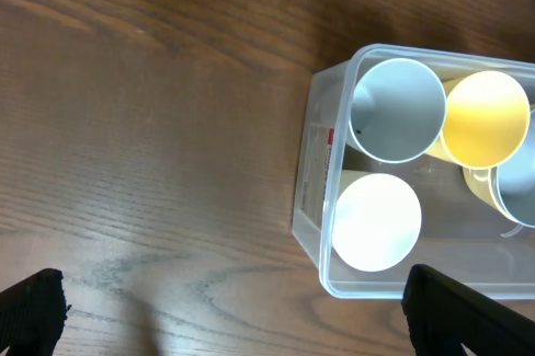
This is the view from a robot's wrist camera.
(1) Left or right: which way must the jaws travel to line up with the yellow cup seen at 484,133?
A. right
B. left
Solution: A
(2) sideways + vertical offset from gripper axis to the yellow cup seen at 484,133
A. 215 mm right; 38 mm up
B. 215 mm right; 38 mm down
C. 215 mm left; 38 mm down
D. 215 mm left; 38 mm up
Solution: B
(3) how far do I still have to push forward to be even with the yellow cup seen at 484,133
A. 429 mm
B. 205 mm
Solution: B
